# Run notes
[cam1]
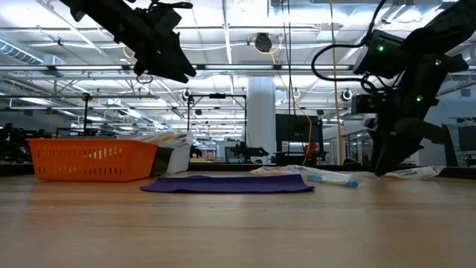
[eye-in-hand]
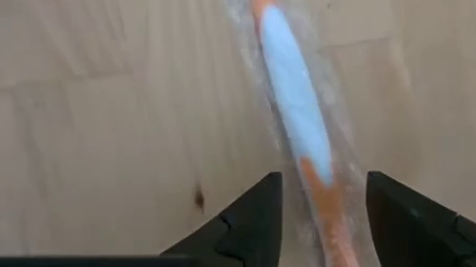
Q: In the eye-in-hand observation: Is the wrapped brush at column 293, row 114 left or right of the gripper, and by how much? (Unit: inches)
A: left: 0.4 in
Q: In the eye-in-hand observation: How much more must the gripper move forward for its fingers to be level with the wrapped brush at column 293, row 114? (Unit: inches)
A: 0.6 in
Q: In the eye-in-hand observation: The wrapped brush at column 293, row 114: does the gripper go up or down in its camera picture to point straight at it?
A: up
